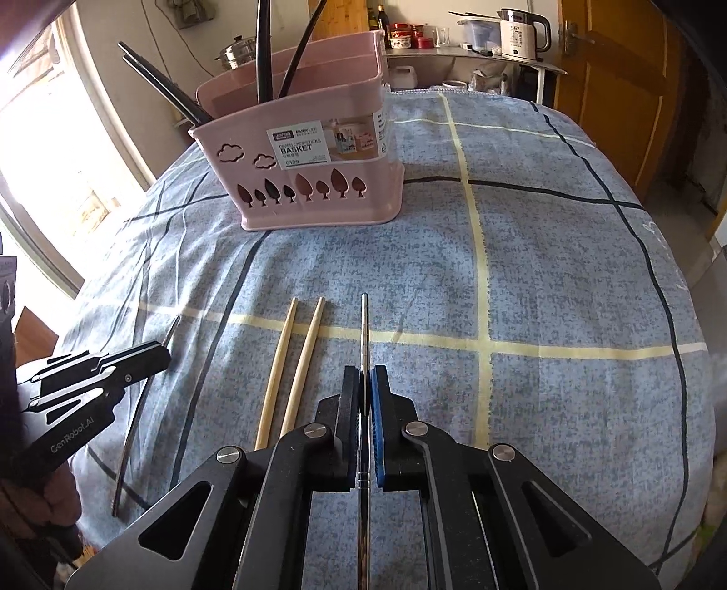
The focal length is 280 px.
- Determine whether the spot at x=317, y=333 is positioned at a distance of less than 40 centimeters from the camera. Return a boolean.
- true
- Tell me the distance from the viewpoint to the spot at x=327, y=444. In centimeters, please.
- 7.4 centimeters
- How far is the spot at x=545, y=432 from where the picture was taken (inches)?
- 4.2 inches
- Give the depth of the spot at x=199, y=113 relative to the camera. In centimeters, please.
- 15.1 centimeters
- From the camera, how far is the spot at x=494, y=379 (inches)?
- 5.0 inches
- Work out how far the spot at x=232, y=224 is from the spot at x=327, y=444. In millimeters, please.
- 237 millimeters
